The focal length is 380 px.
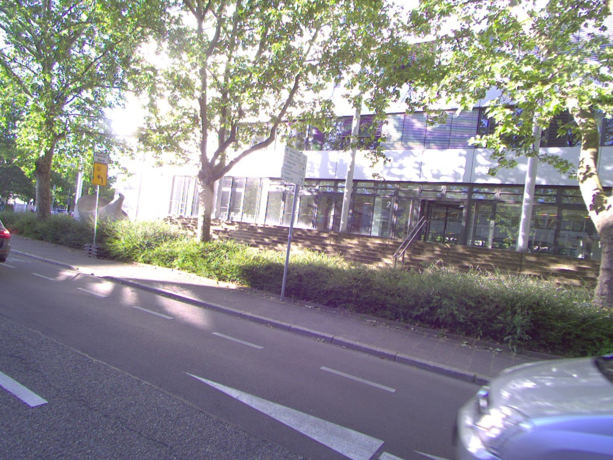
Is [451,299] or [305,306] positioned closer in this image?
[451,299]

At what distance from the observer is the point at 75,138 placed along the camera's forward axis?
1971 cm

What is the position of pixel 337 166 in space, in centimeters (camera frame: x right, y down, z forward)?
(188, -373, 2327)

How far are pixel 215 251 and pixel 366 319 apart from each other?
17.2 ft

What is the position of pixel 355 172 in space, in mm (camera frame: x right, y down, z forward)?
(2892, -3259, 22651)

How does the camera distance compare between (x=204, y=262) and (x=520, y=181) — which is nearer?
(x=204, y=262)

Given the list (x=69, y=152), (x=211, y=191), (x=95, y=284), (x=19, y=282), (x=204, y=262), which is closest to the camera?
(x=19, y=282)

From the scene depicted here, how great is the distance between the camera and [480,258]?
1489cm

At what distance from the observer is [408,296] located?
8.32 metres

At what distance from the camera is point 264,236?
18.9 m

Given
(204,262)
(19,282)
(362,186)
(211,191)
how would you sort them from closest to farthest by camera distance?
1. (19,282)
2. (204,262)
3. (211,191)
4. (362,186)

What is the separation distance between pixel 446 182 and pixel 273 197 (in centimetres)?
1137

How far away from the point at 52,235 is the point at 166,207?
15868 millimetres

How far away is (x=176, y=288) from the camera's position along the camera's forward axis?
29.8ft

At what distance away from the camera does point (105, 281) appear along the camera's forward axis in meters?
9.35

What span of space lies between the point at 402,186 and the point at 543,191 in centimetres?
792

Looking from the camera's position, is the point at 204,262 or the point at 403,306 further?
the point at 204,262

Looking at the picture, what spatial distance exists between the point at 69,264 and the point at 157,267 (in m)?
2.47

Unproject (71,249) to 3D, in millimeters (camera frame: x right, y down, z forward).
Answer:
(-9047, 720, 14030)

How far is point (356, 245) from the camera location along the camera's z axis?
55.5ft

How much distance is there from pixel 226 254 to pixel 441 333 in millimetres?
6171

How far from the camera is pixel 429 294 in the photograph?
7.92 m

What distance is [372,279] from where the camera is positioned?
910 centimetres
